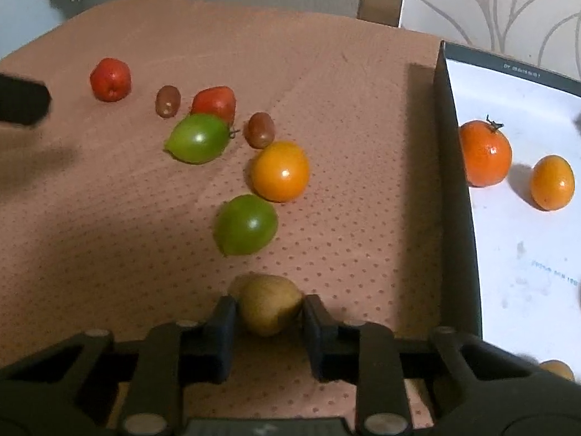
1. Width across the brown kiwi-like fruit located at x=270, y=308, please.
Approximately 2.1 cm
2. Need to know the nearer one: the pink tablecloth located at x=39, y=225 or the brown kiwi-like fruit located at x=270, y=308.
The brown kiwi-like fruit
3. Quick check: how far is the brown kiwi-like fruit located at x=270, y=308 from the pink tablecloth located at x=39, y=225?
Approximately 14.3 cm
